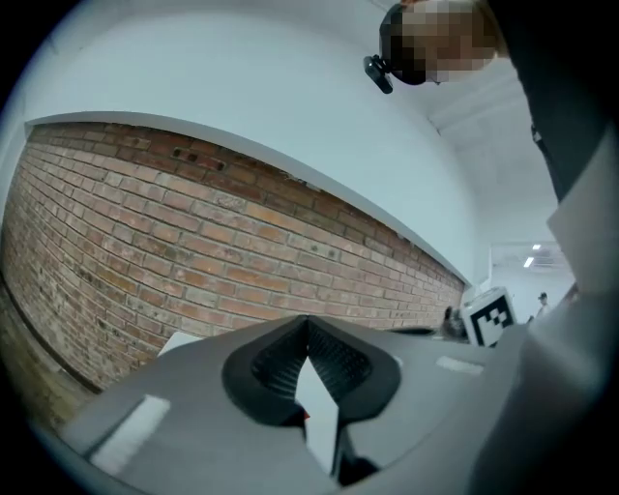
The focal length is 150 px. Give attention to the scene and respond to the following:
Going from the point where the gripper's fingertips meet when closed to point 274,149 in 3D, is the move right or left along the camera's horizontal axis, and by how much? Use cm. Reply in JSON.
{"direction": "left", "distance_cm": 10.6}

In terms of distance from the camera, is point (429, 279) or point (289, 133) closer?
point (289, 133)

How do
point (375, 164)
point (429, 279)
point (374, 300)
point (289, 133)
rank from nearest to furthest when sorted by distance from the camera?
point (289, 133) < point (375, 164) < point (374, 300) < point (429, 279)

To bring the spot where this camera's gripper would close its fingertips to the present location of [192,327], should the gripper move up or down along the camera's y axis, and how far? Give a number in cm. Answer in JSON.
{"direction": "down", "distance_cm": 23.4}

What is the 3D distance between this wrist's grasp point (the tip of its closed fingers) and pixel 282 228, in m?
0.453

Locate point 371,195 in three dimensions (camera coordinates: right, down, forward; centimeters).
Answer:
(24.7, -19.9, 51.7)

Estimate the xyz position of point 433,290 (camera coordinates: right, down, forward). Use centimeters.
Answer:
(112.6, 38.7, 103.3)

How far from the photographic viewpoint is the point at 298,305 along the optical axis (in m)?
0.557

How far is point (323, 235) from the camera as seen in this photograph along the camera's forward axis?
599 millimetres

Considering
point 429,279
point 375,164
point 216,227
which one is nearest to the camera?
point 216,227

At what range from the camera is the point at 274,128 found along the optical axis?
37.1 cm

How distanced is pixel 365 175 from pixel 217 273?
643mm

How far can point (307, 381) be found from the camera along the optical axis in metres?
0.380

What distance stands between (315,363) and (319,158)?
508mm

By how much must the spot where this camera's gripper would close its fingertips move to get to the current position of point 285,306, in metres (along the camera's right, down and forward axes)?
(-0.092, 0.179, 0.428)

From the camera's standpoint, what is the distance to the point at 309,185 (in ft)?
1.881

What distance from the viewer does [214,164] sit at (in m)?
0.434

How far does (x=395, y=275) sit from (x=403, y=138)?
2.639 feet

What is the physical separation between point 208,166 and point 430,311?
182.6 centimetres

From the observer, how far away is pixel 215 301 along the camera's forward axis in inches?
17.38

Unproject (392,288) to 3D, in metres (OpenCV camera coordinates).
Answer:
(0.503, 0.246, 0.778)

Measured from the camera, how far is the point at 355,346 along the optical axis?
2.43 inches

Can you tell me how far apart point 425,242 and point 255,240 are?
873 millimetres

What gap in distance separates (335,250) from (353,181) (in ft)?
0.958

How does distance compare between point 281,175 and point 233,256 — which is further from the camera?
point 281,175

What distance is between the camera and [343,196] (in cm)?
54.9
